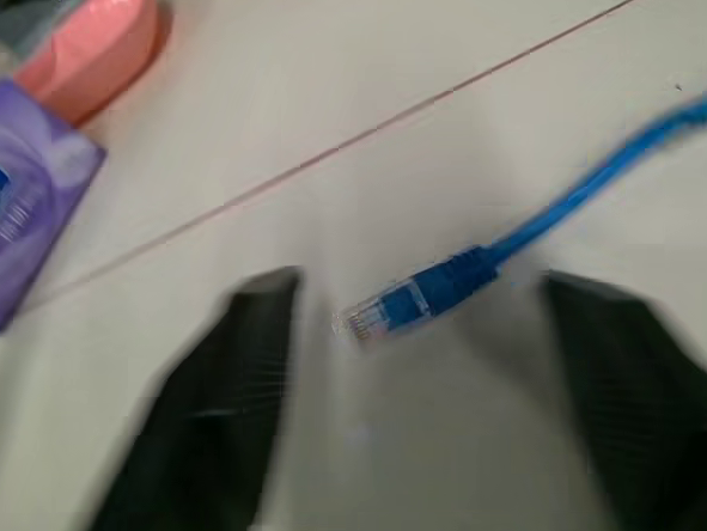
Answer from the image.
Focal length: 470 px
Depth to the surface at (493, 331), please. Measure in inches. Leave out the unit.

4.3

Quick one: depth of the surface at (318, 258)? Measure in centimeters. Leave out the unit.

14.9

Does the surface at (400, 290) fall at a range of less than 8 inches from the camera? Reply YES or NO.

YES

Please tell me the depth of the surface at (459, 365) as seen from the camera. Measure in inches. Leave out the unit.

4.3

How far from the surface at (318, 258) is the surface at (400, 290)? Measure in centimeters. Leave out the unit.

3.4

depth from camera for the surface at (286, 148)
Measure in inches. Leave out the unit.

7.4

